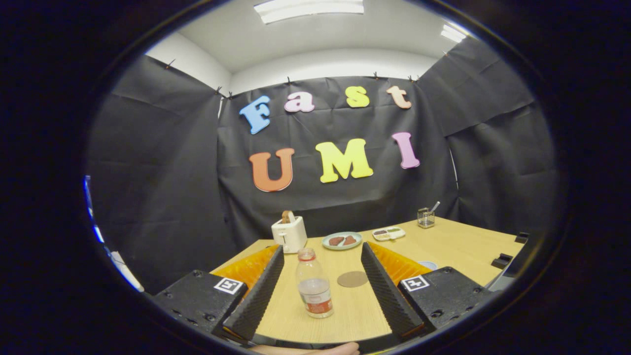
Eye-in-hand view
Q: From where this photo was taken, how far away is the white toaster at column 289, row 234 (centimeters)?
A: 67.2cm.
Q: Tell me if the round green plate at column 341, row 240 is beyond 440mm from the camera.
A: Yep
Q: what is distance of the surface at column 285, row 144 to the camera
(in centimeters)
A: Estimated at 105.5cm.
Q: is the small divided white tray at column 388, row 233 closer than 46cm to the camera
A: Nope
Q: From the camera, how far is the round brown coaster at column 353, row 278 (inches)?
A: Somewhere near 15.3in.
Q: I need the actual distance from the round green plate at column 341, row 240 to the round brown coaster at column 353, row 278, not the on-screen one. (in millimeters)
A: That's roughly 347mm.
